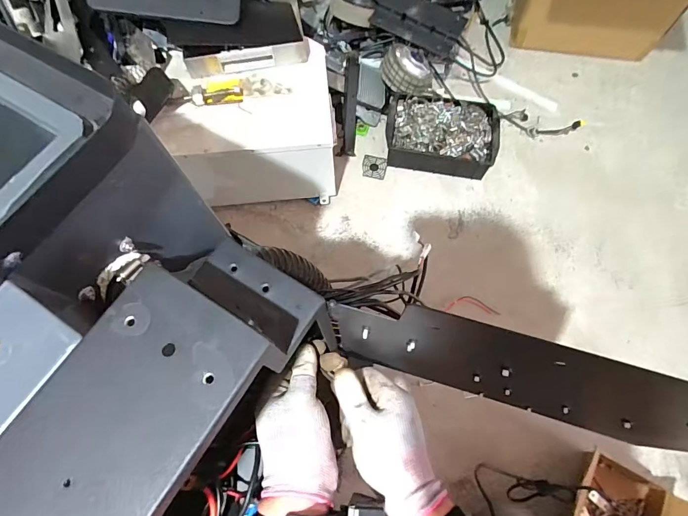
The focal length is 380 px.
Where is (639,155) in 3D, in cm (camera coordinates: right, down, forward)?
(65.7, -22.8, 85.3)

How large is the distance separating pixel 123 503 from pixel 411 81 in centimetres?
92.3

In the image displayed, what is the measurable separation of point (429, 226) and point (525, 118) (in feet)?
1.199

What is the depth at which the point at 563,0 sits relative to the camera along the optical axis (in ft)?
2.891

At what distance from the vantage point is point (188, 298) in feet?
0.628

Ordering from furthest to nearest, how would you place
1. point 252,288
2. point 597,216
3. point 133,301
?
point 597,216 → point 252,288 → point 133,301

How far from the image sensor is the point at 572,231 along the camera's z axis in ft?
2.698

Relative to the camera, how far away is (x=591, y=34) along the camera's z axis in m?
0.935

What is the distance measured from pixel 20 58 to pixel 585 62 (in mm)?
1140

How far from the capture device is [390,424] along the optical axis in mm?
344

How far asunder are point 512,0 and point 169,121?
97.4 cm

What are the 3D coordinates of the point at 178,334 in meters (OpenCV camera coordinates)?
(-0.080, 0.037, 0.185)

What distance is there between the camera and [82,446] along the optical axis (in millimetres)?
168

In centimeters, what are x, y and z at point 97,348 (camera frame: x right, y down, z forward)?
(-11.8, 4.3, 18.3)

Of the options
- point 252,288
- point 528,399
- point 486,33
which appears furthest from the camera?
point 486,33

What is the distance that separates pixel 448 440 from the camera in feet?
2.340

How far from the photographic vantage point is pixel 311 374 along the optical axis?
37.0cm

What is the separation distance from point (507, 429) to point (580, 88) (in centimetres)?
82.0

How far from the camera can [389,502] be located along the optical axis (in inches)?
13.16

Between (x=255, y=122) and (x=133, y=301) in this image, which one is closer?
(x=133, y=301)

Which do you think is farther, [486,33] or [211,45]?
[486,33]

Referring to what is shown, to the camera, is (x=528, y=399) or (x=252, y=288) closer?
(x=252, y=288)

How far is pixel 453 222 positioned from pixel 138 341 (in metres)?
0.764
